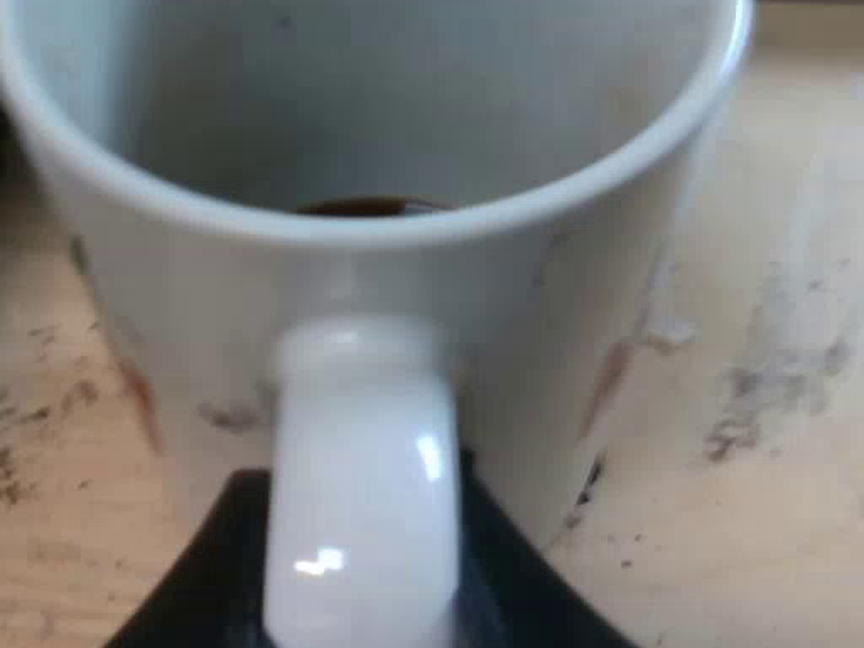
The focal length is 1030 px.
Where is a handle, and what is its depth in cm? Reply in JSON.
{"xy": [363, 520], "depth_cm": 8.6}
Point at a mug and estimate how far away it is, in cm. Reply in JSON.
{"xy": [220, 59], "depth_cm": 16.0}
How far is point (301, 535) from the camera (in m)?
0.086
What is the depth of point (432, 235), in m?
0.095
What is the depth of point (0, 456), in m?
0.193
